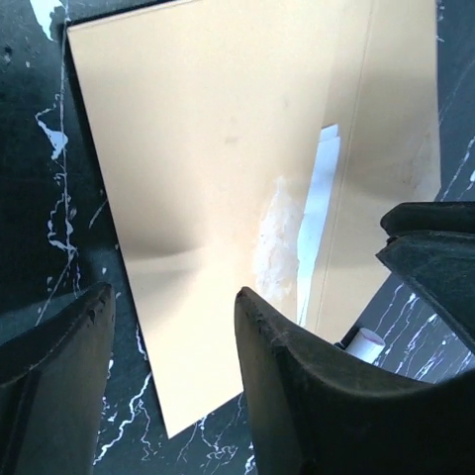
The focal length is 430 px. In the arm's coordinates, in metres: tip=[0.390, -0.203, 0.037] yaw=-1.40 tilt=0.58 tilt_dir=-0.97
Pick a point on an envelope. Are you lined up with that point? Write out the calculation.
Envelope: pixel (209, 74)
Going straight down, the gripper lands at: (149, 265)
Gap right in the picture ≈ 0.023 m
Gap up in the picture ≈ 0.066 m
Picture right, in the arm's axes = (cos(yaw), sin(yaw)) = (cos(-1.40), sin(-1.40)) = (0.170, -0.985)
Picture up, in the arm's axes = (-sin(yaw), cos(yaw)) = (0.985, 0.170)
Move = gap right × picture right + gap up × picture up = 0.023 × (0.170, -0.985) + 0.066 × (0.985, 0.170) = (0.069, -0.011) m
Target = tip + move = (0.390, -0.203) + (0.069, -0.011) = (0.459, -0.214) m
Distance to move = √(0.069² + (-0.011)²) = 0.070 m
Lined up (within 0.02 m)? 0.070 ≥ 0.02, so no
